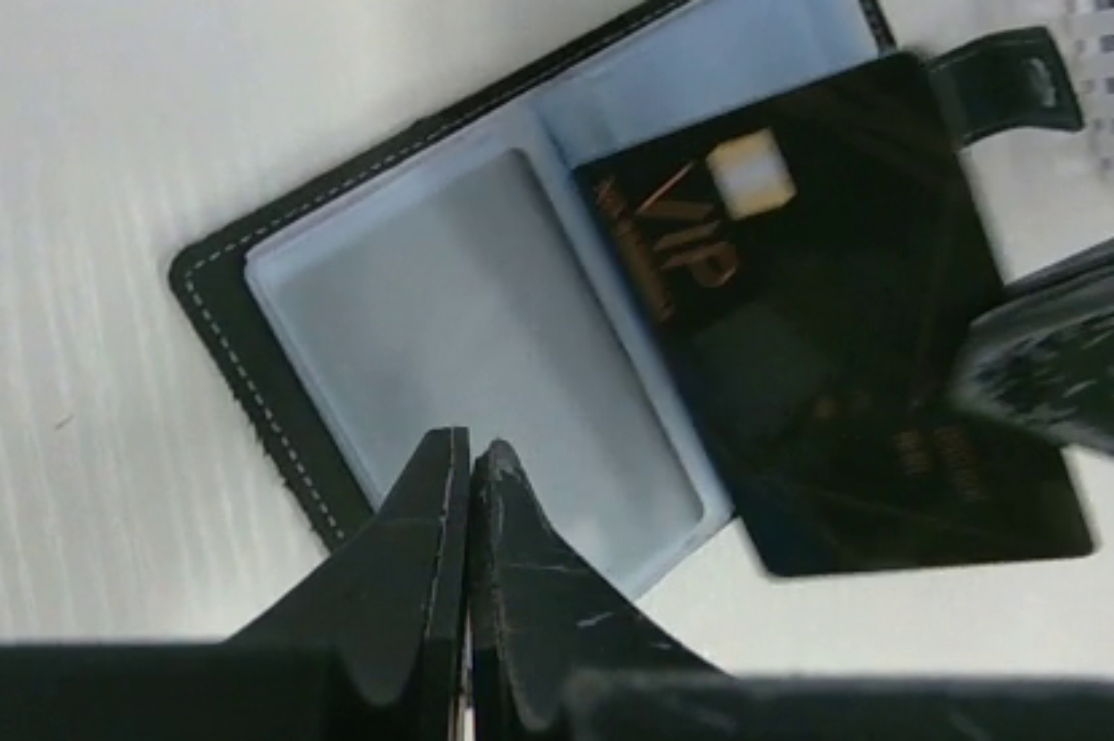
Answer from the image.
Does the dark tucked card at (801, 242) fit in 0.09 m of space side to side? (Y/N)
Y
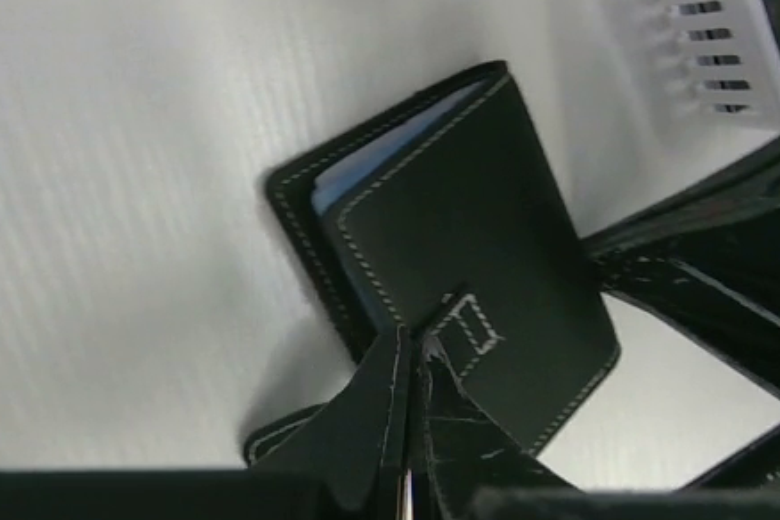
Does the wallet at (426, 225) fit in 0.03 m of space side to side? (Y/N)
N
